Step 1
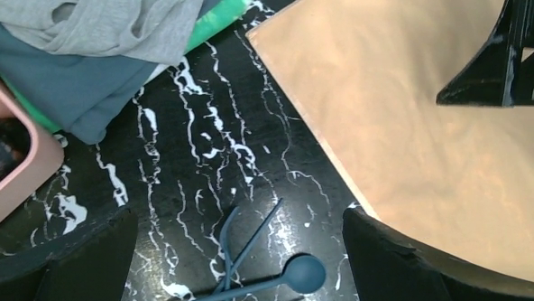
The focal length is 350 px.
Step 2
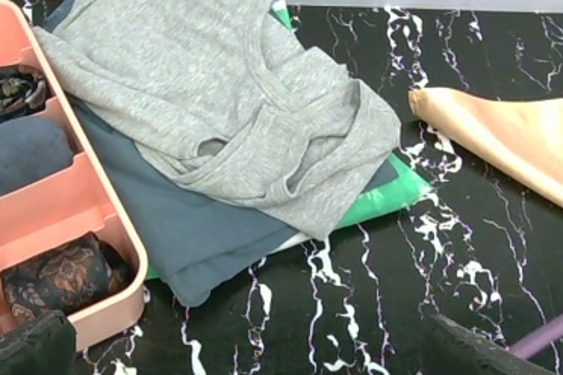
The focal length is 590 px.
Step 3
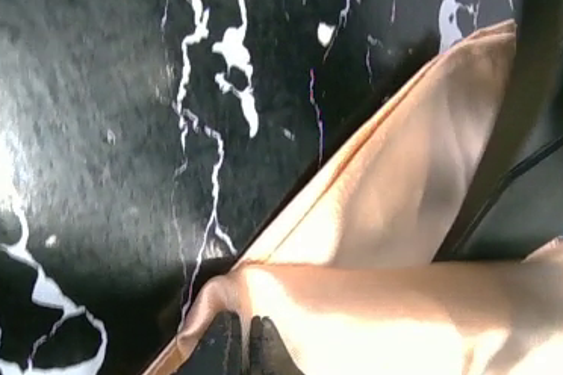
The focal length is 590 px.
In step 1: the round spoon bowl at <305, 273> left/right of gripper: Right.
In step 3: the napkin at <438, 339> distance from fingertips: 59 mm.
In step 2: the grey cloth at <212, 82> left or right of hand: Left.
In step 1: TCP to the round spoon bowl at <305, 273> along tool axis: 79 mm.
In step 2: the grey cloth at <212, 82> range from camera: 516 mm.
